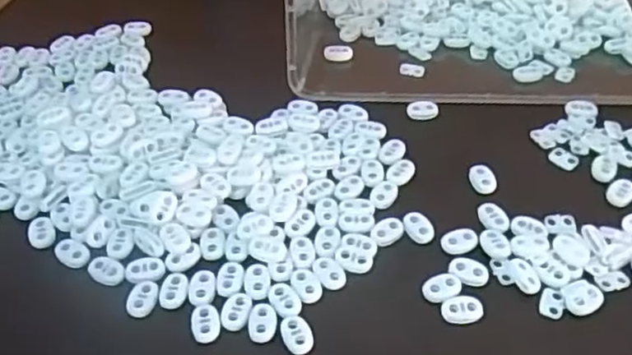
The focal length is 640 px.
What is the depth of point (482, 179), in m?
0.422
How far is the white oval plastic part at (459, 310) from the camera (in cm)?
35.7
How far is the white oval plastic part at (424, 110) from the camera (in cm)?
47.0
